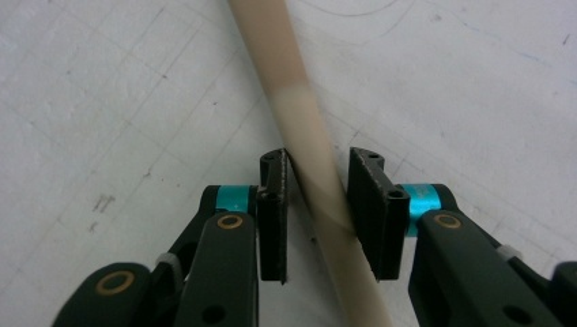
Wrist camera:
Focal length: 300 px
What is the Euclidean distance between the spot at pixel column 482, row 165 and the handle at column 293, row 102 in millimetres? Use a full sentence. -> The Euclidean distance from the spot at pixel column 482, row 165 to the handle at column 293, row 102 measures 70 mm.
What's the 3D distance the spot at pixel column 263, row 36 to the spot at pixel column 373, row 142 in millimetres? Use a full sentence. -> From the spot at pixel column 263, row 36 to the spot at pixel column 373, row 142 it is 53 mm.
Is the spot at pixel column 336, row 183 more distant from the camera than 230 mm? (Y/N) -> N
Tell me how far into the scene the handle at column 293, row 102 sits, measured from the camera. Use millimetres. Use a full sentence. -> Relative to the camera, the handle at column 293, row 102 sits at a depth of 95 mm.
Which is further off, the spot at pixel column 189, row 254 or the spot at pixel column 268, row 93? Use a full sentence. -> In this photo, of the spot at pixel column 189, row 254 and the spot at pixel column 268, row 93, the more distant one is the spot at pixel column 268, row 93.
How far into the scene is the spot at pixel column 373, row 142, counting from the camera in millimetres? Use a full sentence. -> The depth of the spot at pixel column 373, row 142 is 108 mm.
